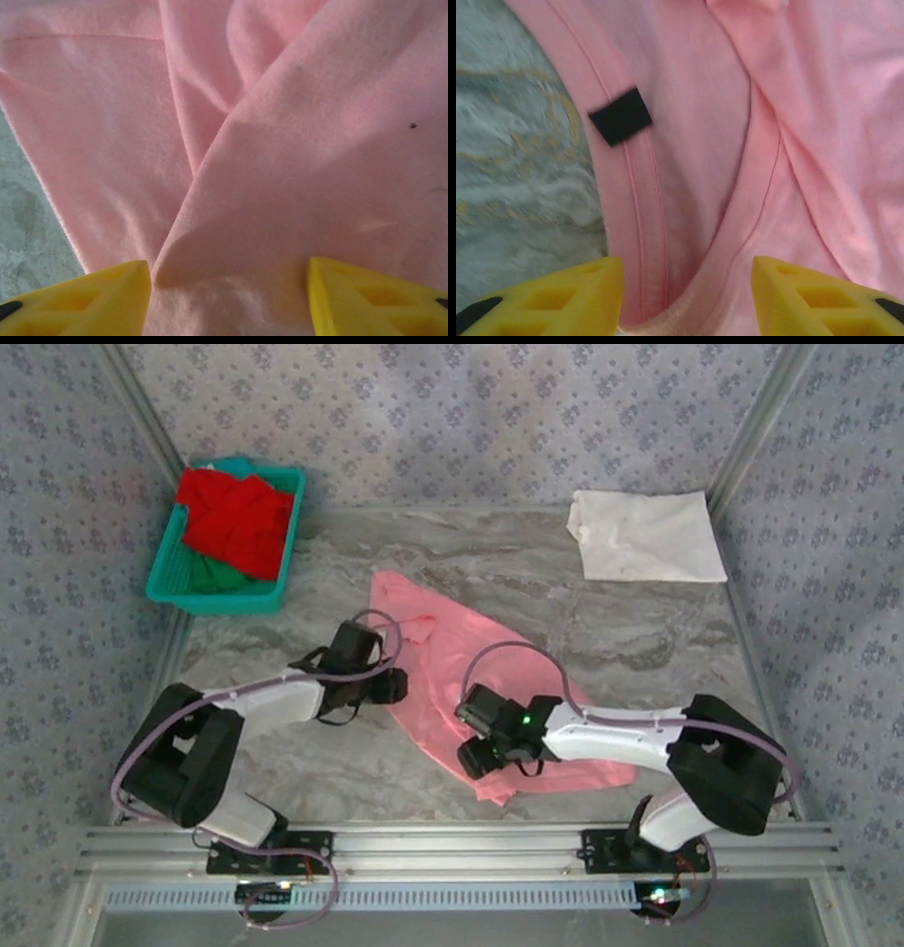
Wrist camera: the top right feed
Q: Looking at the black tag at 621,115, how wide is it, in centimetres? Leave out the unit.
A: 2.0
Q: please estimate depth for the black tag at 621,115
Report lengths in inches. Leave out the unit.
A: 4.1
